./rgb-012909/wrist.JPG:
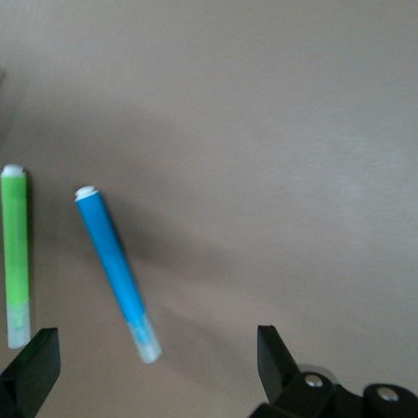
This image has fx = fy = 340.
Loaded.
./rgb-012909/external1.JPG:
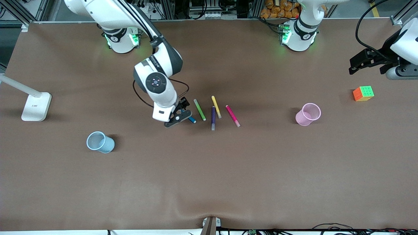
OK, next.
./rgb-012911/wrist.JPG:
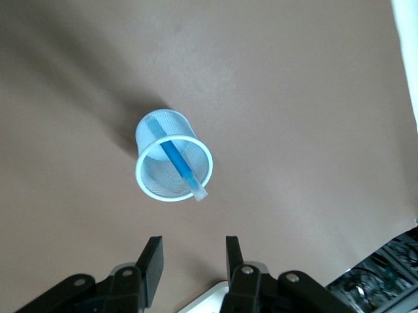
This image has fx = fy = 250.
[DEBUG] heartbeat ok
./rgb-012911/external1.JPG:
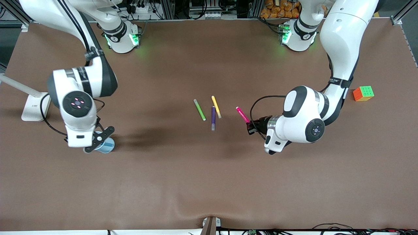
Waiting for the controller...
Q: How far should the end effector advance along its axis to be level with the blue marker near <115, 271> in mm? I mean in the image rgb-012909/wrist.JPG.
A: 66
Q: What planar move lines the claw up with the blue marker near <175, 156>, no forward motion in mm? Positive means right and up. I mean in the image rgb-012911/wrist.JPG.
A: [-30, 44]
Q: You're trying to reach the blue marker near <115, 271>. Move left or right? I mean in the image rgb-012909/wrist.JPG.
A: left
